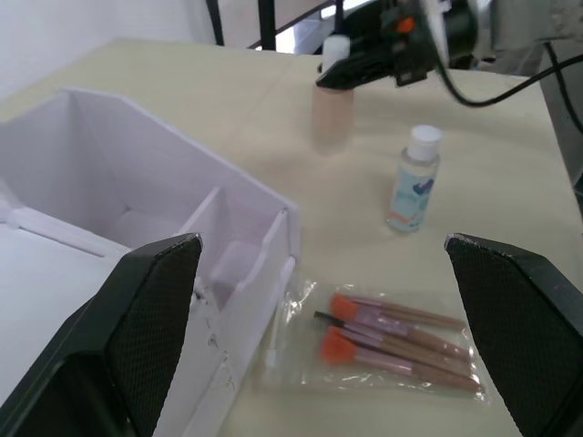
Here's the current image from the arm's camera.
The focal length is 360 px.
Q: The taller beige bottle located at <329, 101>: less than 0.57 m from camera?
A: Yes.
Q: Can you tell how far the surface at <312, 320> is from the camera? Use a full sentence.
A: The camera sees the surface at <312, 320> at a depth of 0.279 m.
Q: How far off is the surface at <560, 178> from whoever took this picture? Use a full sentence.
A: The z-distance from the camera to the surface at <560, 178> is 0.390 m.
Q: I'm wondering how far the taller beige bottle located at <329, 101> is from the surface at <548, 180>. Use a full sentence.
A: A string stretched from the surface at <548, 180> to the taller beige bottle located at <329, 101> would measure 0.258 m.
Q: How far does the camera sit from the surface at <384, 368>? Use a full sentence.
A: From the lens, the surface at <384, 368> is about 0.247 m away.
